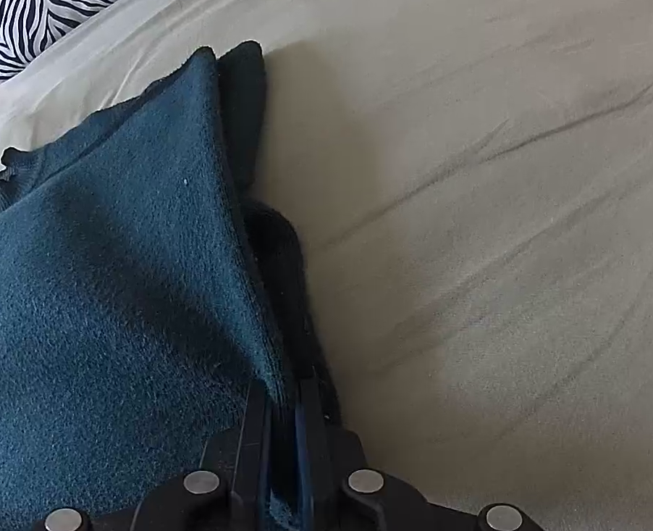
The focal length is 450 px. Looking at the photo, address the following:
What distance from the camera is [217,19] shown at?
0.315m

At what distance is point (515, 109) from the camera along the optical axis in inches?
6.16

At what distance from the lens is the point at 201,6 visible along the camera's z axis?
0.346 m

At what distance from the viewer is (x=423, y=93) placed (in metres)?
0.179

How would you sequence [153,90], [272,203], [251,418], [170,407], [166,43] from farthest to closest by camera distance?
[166,43]
[153,90]
[272,203]
[170,407]
[251,418]

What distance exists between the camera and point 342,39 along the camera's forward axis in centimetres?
22.7

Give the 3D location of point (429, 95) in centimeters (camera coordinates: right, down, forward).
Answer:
(4.5, -7.1, 17.6)

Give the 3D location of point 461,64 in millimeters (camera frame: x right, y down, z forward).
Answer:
(62, -90, 181)

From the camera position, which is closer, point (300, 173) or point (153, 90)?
point (300, 173)

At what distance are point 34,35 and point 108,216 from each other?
0.714m

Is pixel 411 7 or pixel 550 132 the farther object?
pixel 411 7

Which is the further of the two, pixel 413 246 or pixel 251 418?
pixel 413 246

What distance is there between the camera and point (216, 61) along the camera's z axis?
0.228 metres

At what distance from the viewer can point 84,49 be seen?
0.449 metres

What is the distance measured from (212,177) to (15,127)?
35.4cm

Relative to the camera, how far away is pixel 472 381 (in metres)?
0.113

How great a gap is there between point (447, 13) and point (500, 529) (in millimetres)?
234

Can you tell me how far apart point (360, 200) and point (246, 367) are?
7.1 centimetres

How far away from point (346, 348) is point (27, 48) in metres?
0.846

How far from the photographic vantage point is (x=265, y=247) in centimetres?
16.0

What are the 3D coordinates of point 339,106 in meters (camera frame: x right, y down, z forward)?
(0.007, -0.072, 0.194)

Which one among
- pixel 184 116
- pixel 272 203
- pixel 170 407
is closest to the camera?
pixel 170 407

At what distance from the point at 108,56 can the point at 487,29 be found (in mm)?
360
